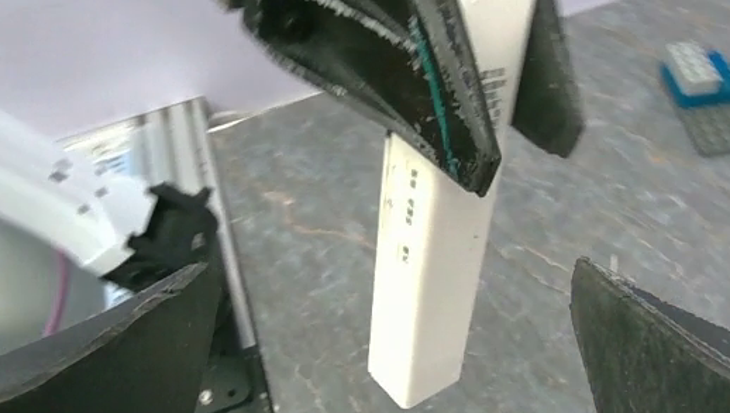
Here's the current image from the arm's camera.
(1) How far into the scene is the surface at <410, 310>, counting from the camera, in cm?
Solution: Around 20.0 cm
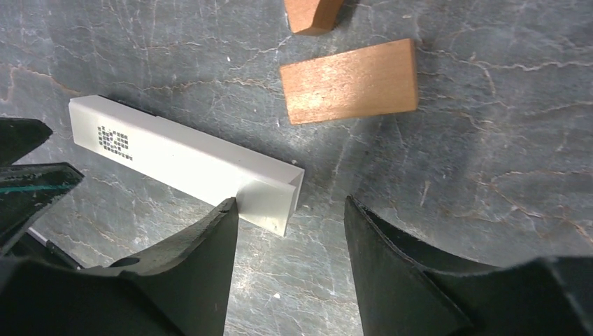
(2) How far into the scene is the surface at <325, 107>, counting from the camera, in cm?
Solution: Around 11.9 cm
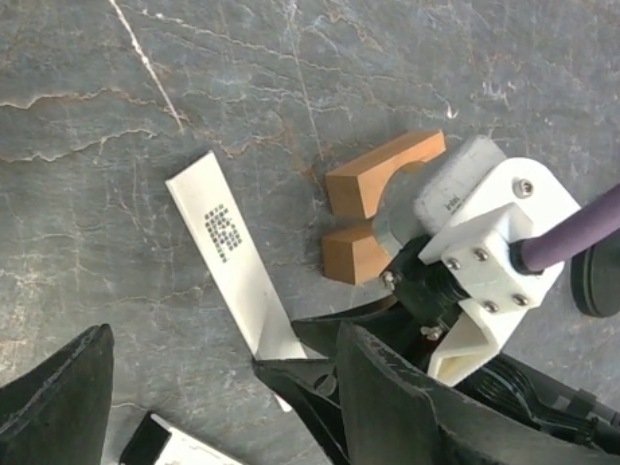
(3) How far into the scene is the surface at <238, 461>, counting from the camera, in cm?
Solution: Around 30.2 cm
